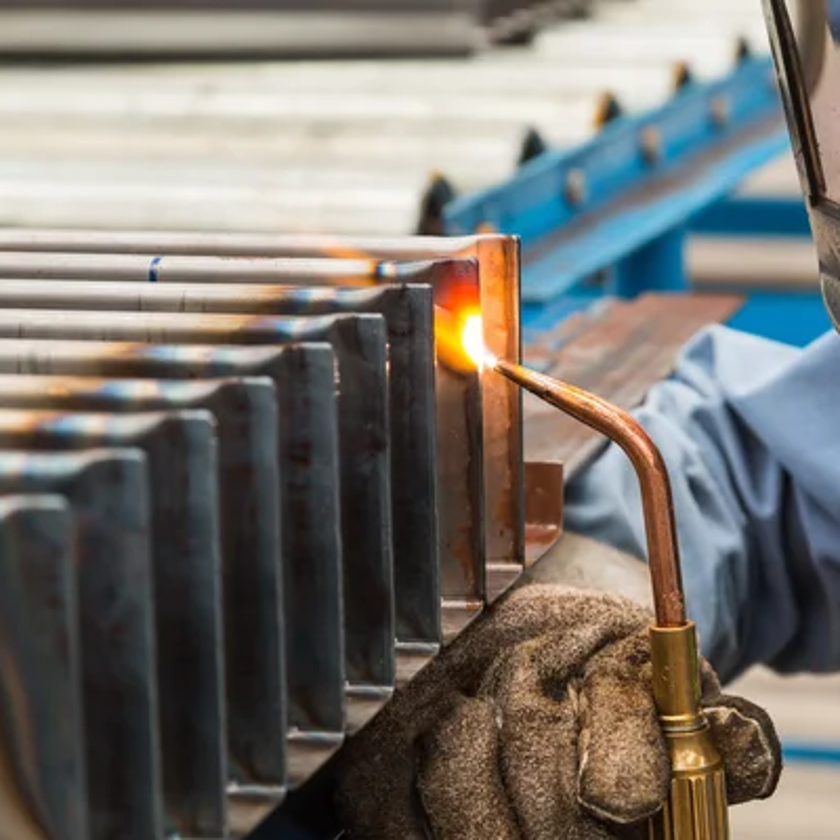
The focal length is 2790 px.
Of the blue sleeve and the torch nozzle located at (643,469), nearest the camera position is the torch nozzle.
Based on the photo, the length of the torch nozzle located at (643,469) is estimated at 104 millimetres.
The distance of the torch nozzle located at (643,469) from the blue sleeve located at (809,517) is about 336 millimetres.
